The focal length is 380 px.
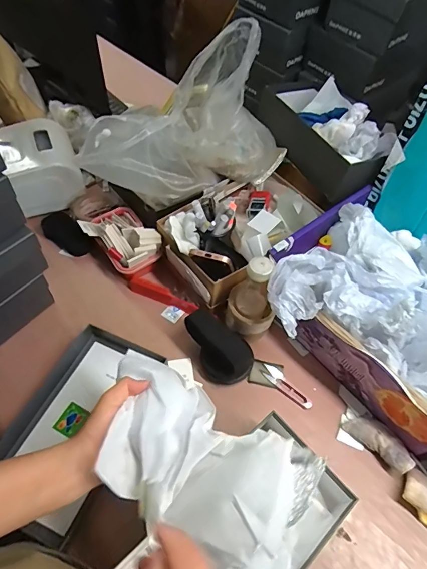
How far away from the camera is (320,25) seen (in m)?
0.861

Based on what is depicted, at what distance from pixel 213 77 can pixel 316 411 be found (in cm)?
65.2

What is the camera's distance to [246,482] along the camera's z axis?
0.352m

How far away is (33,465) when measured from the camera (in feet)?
1.216

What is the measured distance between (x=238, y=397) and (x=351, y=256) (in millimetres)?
318

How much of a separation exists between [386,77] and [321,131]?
11.26 inches

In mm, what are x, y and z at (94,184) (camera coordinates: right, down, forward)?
(-295, -249, 942)

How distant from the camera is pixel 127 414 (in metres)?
0.425

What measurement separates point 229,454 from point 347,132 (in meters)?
0.648

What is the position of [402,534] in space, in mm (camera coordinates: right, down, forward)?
(278, 369, 560)

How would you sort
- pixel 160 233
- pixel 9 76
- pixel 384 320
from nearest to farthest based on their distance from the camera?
1. pixel 384 320
2. pixel 160 233
3. pixel 9 76

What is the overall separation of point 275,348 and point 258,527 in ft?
1.262

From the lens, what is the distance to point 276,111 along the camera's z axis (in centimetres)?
90.6

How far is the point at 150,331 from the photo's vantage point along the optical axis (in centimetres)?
72.1

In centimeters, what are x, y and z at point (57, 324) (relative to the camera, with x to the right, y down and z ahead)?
(-30.0, 7.8, 73.2)

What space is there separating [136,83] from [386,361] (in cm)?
97.0

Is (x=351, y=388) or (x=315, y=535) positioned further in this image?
(x=351, y=388)

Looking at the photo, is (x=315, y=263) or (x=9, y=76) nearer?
(x=315, y=263)

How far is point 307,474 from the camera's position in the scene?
0.372m

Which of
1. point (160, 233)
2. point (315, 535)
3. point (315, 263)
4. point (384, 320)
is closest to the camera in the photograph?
point (315, 535)

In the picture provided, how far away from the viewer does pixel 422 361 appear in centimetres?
60.2

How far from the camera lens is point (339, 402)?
664 millimetres

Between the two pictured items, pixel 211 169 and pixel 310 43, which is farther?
pixel 310 43
